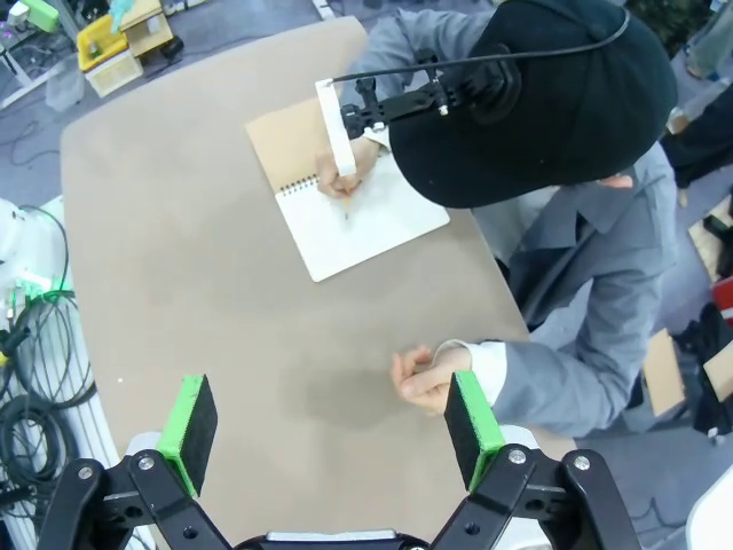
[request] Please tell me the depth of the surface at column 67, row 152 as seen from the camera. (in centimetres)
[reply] Approximately 57.8 centimeters
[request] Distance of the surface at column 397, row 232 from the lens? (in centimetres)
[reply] Approximately 57.1 centimeters
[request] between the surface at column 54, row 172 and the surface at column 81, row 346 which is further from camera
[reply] The surface at column 54, row 172
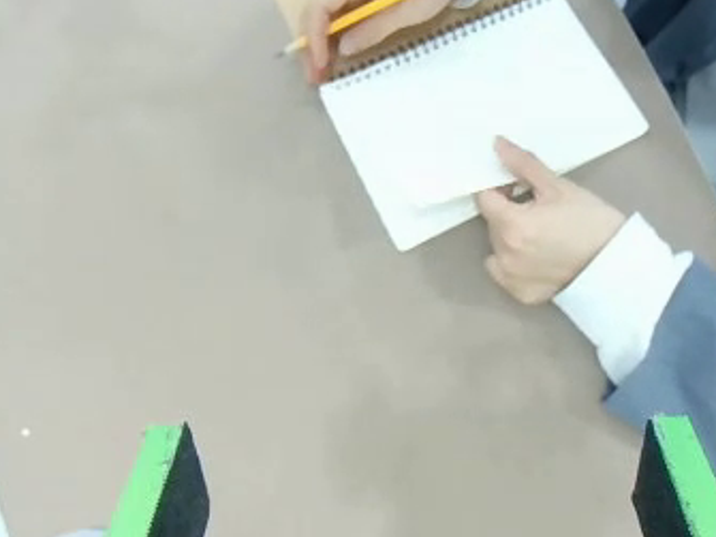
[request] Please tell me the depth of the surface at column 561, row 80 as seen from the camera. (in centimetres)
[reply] Approximately 56.7 centimeters
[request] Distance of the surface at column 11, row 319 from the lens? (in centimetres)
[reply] Approximately 57.3 centimeters
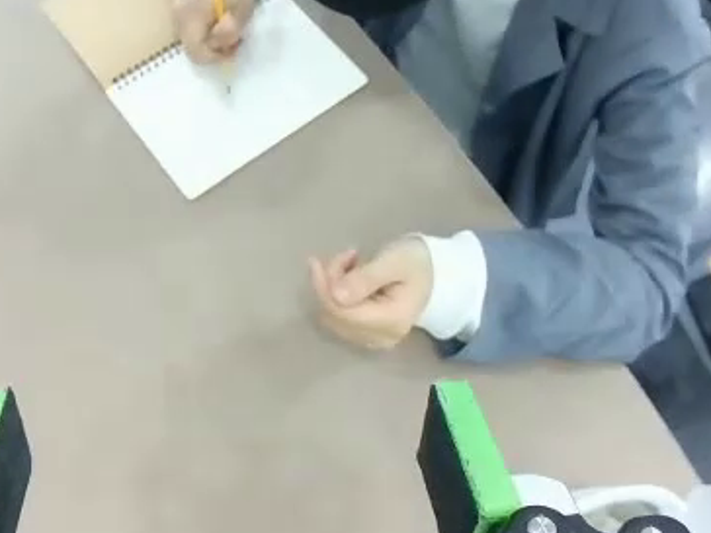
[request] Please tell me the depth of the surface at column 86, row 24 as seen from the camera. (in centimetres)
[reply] Approximately 64.5 centimeters
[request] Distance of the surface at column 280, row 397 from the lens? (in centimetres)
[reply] Approximately 56.4 centimeters
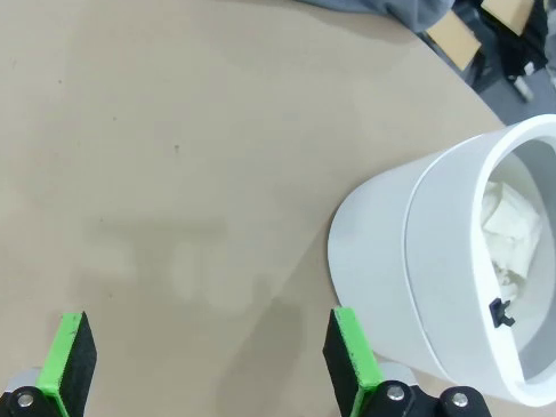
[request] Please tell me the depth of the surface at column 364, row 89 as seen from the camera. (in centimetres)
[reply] Approximately 29.7 centimeters
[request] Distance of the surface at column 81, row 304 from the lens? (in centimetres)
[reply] Approximately 22.1 centimeters
